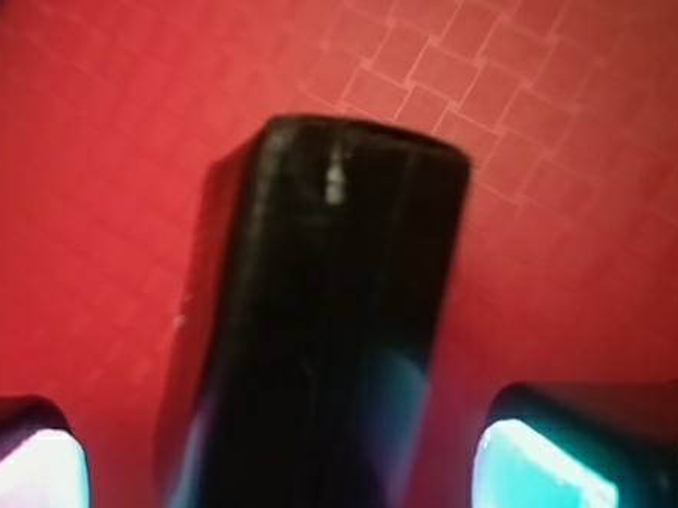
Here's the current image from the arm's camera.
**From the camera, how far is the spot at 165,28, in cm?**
Close to 9.4 cm.

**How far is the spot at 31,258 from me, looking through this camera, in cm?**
Approximately 9.6 cm.

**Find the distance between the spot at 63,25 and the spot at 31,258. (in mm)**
Looks like 50 mm.

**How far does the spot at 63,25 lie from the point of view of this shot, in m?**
Roughly 0.097 m from the viewpoint.

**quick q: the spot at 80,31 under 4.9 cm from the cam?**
No

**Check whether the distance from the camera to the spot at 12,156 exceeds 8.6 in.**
No

